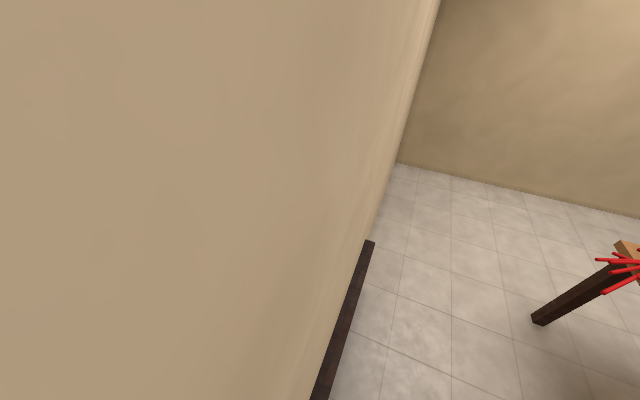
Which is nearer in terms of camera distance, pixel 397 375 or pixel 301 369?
pixel 301 369

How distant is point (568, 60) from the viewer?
5.832 feet

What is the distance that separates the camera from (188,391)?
102mm

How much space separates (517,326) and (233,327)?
202.6 centimetres

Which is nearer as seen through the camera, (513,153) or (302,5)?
(302,5)

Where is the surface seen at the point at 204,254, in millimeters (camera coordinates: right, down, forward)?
(-43, 20, 87)

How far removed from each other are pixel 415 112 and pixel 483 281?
1690 millimetres

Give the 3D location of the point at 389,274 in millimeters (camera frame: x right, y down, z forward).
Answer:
(518, 556, 1730)

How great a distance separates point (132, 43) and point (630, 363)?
2.461m

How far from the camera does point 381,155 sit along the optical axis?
0.715 metres

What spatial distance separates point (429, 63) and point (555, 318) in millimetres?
2138

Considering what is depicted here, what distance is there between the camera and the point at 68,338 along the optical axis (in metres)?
0.052

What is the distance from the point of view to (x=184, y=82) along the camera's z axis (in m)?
0.060

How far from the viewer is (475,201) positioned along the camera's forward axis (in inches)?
93.17

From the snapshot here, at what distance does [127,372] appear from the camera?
0.070m

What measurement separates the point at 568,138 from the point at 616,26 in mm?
819

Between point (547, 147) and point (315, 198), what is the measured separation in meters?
2.943

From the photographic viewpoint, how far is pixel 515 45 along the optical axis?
183.9cm

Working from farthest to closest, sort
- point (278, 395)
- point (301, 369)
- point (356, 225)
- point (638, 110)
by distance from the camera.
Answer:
point (638, 110) → point (356, 225) → point (301, 369) → point (278, 395)

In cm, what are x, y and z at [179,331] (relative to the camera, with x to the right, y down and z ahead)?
(-5.2, 4.9, 8.6)

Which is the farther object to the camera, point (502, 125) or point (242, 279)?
point (502, 125)

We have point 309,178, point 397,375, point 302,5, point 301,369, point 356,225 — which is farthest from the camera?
point 397,375

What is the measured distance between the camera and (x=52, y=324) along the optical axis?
0.159 feet
